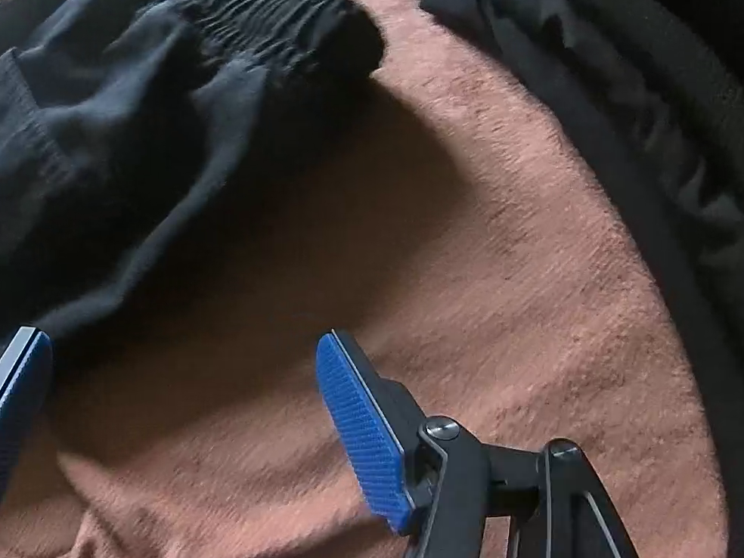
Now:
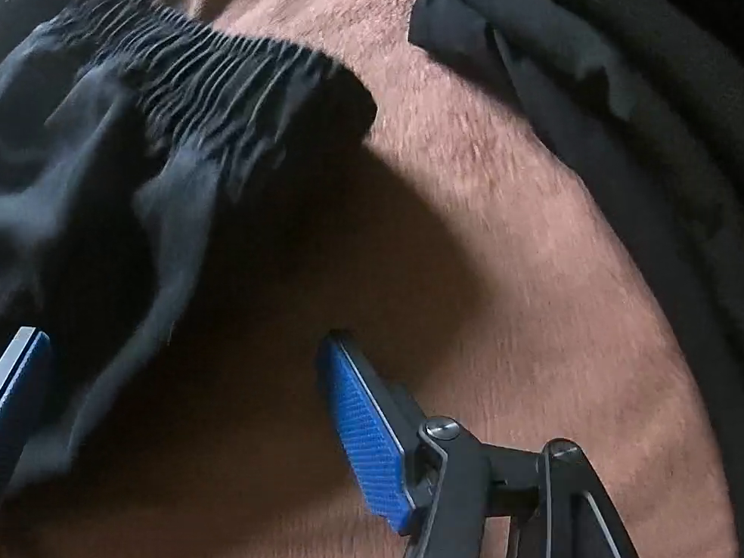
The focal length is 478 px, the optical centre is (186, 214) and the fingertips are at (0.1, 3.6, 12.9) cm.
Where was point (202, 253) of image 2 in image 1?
[250, 128]
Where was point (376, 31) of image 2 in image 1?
out of view
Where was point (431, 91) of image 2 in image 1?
[433, 44]
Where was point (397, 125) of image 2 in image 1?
[404, 67]
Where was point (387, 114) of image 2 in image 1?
[397, 59]
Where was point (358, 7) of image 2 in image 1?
out of view
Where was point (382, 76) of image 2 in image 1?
[395, 31]
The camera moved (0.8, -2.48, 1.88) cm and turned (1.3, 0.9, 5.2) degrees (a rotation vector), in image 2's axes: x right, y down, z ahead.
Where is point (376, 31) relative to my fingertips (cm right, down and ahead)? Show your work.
Same point in image 1: out of view, so can't triangulate
Depth by eye ~ 16.6 cm
Right of the camera ~ 7.5 cm
Down from the camera ~ -7.2 cm
From the fingertips = (right, down, depth) - fingertips = (7.5, -7.2, 16.6) - (0.1, 3.6, 12.9) = (7.4, -10.8, 3.7) cm
If I closed now, would that point be between the fingertips? no
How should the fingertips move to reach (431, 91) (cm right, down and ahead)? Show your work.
Same point in image 1: (433, 44)
Lens distortion: too large to triangulate
Depth by eye ~ 14.3 cm
Right of the camera ~ 8.3 cm
Down from the camera ~ -4.2 cm
From the fingertips = (right, down, depth) - fingertips = (8.3, -4.2, 14.3) - (0.1, 3.6, 12.9) = (8.2, -7.8, 1.4) cm
If I closed now, would that point be between the fingertips? no
